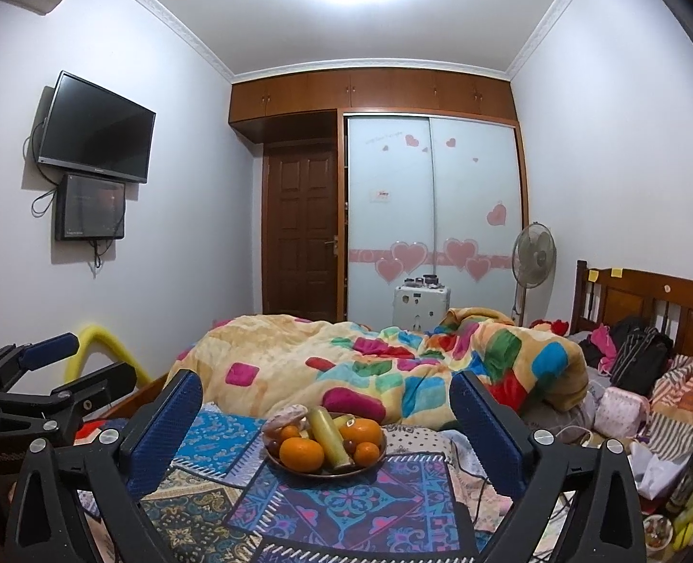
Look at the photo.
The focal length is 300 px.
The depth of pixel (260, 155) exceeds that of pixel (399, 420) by 2.2 m.
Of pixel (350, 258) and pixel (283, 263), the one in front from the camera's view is pixel (350, 258).
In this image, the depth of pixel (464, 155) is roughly 2.1 m.
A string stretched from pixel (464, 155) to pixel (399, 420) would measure 2.1 m.
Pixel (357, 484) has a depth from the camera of 0.3 m.
